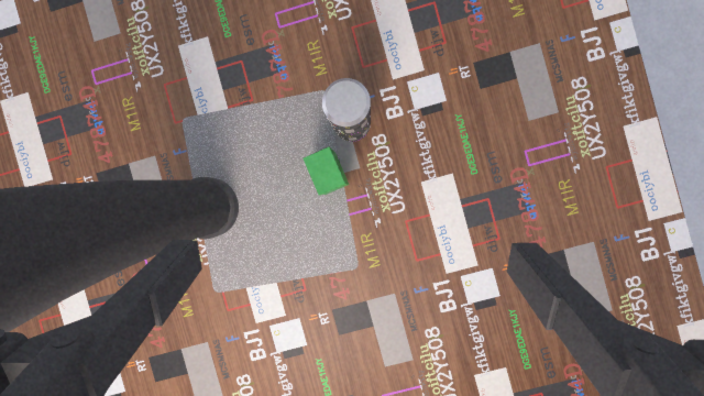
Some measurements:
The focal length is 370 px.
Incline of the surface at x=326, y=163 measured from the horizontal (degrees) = 0
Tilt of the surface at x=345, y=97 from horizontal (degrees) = 0
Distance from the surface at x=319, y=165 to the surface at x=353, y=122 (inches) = 3.1
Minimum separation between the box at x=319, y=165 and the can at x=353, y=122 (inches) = 0.9
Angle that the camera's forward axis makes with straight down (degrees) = 3
